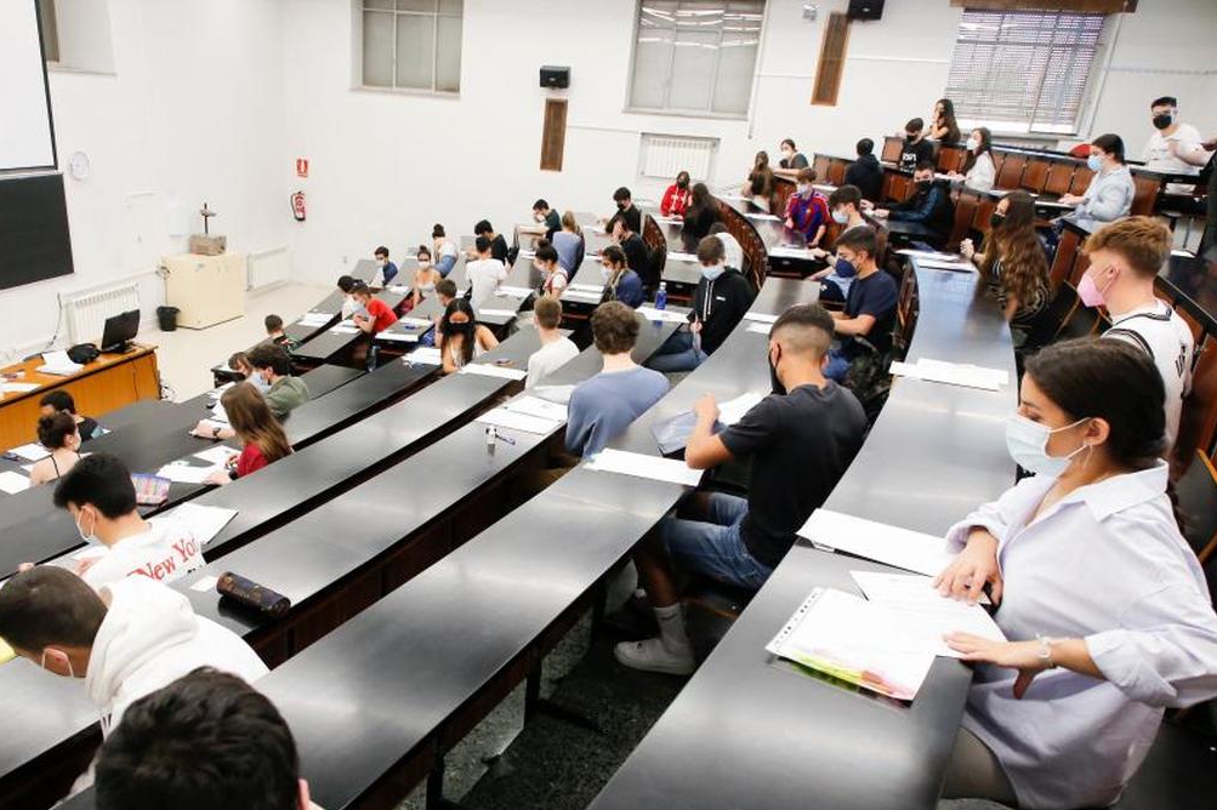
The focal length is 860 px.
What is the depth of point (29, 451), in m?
6.188
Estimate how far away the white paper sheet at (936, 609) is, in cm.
199.1
